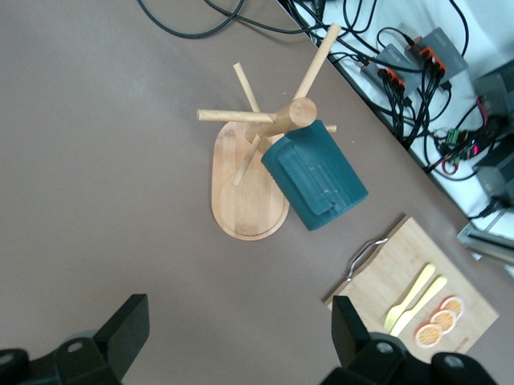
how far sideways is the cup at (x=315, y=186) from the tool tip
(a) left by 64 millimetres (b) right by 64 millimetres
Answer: (b) right by 64 millimetres
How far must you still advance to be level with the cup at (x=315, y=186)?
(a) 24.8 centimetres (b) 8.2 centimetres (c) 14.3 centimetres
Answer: (c) 14.3 centimetres
